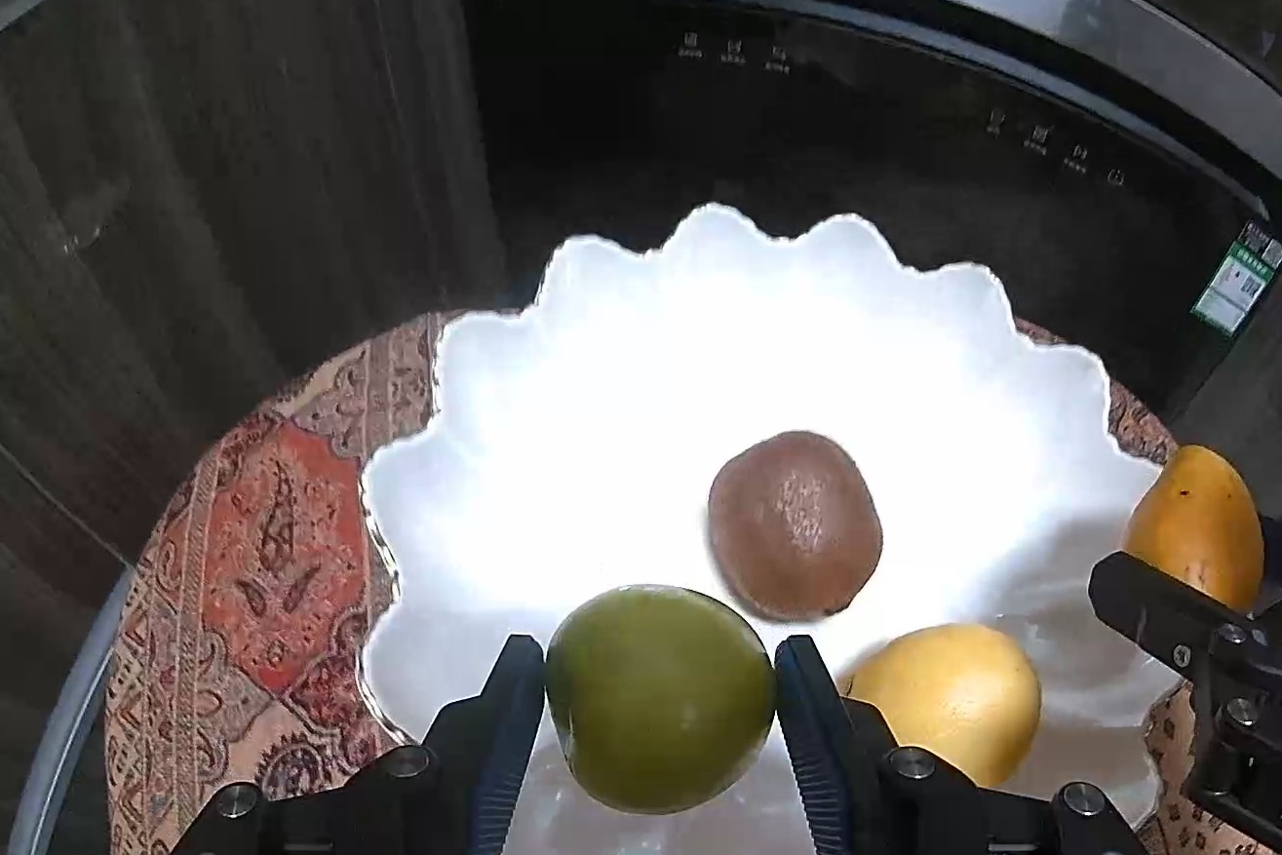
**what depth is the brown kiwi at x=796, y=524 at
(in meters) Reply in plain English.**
Looking through the camera, the brown kiwi at x=796, y=524 is about 0.184 meters away.

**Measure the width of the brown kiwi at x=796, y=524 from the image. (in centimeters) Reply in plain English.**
The brown kiwi at x=796, y=524 is roughly 5.8 centimeters across.

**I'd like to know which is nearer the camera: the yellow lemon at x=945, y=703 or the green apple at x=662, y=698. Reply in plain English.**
Depth-wise, of the yellow lemon at x=945, y=703 and the green apple at x=662, y=698, the nearer is the green apple.

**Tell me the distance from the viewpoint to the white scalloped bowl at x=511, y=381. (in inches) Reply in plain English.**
The distance between the lens and the white scalloped bowl at x=511, y=381 is 8.4 inches.

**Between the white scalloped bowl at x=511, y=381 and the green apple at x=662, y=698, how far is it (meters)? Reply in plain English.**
In the real scene, the green apple at x=662, y=698 and the white scalloped bowl at x=511, y=381 are separated by 0.149 meters, point to point.

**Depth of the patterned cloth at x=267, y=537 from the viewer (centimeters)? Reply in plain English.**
Seen from the camera, the patterned cloth at x=267, y=537 lies at a depth of 23.4 centimeters.

